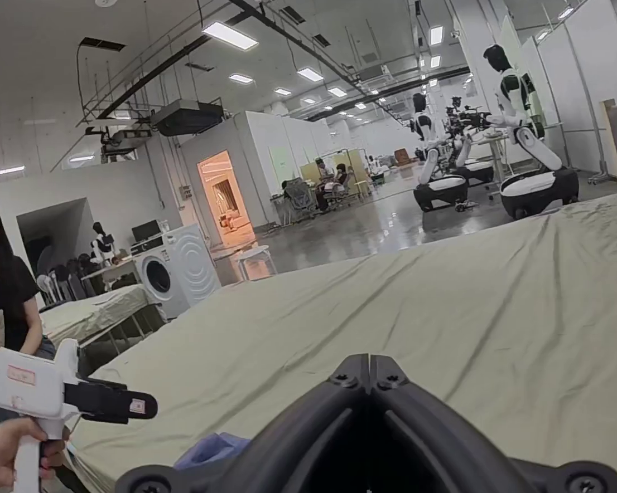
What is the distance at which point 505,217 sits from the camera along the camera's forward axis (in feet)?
8.530

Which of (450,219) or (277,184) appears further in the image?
(277,184)

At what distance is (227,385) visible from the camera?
26.30 inches

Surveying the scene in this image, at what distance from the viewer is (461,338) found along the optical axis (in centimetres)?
53.1

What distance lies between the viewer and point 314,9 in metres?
6.404

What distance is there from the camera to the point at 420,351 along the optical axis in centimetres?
54.5

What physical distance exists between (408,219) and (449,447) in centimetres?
431.9

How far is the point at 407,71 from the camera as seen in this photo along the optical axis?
7.446 metres

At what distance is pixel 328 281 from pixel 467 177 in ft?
14.151

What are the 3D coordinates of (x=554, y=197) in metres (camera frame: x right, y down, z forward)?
(1.980, -0.383, 2.023)

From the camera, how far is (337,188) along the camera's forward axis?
7.600 metres

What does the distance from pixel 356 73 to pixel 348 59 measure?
2.305 feet

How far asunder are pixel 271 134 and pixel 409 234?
5845 millimetres

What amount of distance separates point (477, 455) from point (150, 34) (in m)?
8.191

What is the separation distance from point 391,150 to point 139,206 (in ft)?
22.219

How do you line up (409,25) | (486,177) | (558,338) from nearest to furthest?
(558,338) < (486,177) < (409,25)

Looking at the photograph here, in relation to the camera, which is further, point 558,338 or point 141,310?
point 141,310

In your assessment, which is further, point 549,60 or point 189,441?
point 549,60

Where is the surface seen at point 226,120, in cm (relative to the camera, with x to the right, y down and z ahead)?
(-220.0, -318.9, 768.0)

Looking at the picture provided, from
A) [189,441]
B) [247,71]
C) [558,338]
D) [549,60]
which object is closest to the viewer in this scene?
[558,338]

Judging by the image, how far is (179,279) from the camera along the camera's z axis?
2973mm

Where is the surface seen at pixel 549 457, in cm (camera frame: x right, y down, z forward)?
(25.1, 24.5, 23.0)

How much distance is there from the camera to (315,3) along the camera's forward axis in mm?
6204
